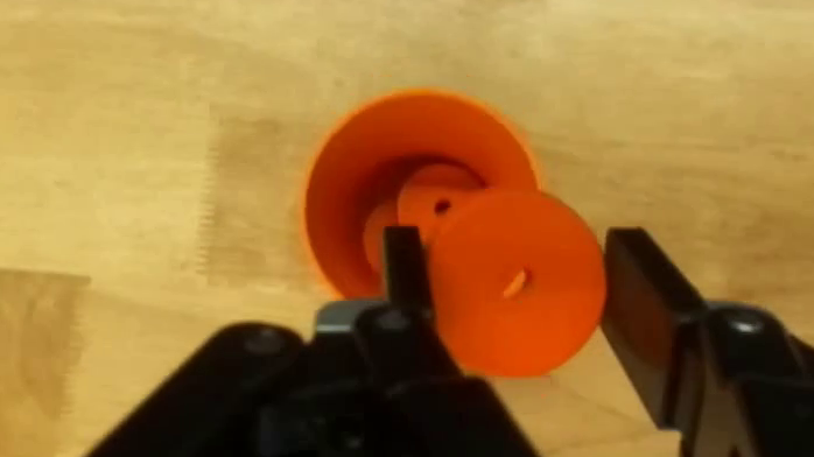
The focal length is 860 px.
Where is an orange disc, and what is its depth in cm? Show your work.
Pixel: (512, 253)
Edges: (517, 190), (517, 375)
Apparent size = 375 - 190 = 185 px
Real size ~ 3.6 cm
Distance = focal length * real size / apparent size = 860 * 3.6 / 185 = 16.7 cm
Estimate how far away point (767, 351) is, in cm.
11.8
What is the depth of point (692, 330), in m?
0.128
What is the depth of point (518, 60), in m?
0.358
